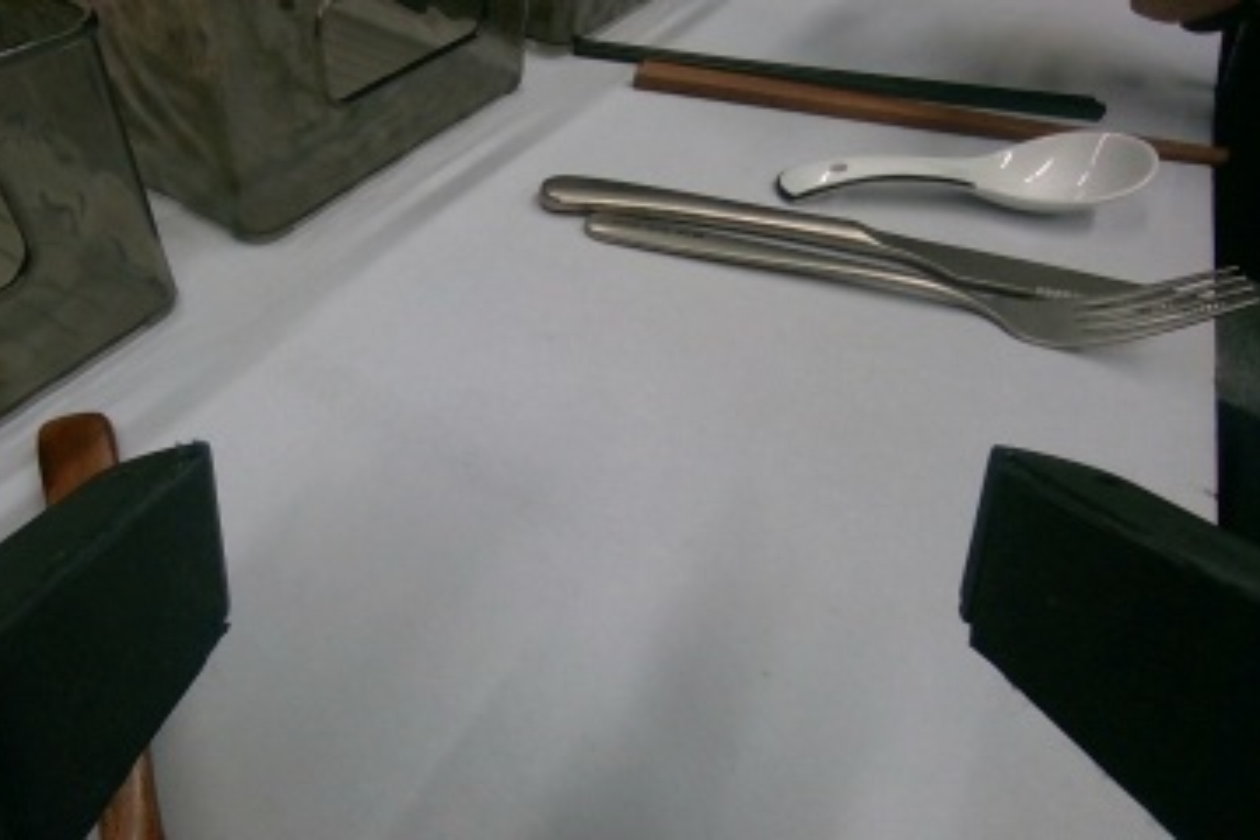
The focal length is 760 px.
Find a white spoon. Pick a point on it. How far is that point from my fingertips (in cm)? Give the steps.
Where the fingertips would meet: at (590, 471), depth ≈ 11.4 cm
White spoon: at (1072, 169), depth ≈ 27.7 cm
Ahead = object depth - fingertip depth = 27.7 - 11.4 = 16.3 cm
Right of the fingertips ≈ 19.1 cm
Down from the fingertips ≈ -10.0 cm
Distance = √(ahead² + right² + down²) = √(16.3² + 19.1² + (-10.0)²) = 27.0 cm
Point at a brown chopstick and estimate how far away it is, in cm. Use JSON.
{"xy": [663, 78], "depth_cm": 32.5}
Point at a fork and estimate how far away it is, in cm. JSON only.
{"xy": [1125, 316], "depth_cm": 23.4}
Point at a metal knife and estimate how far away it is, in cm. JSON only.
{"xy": [974, 271], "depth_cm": 24.8}
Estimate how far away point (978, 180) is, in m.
0.274
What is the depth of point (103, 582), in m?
0.067
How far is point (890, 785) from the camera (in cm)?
14.5
